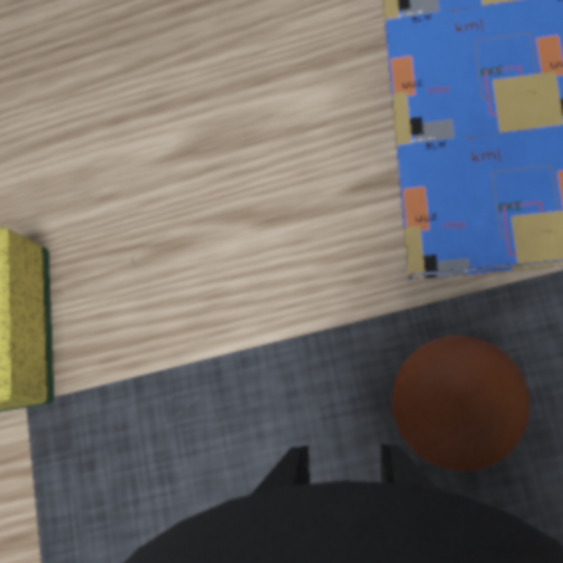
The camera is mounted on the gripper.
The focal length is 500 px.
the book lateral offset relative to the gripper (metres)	right 0.115
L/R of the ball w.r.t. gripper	right
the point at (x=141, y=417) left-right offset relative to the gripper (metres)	left 0.121
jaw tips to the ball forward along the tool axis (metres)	0.087
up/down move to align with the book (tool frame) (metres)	up 0.090
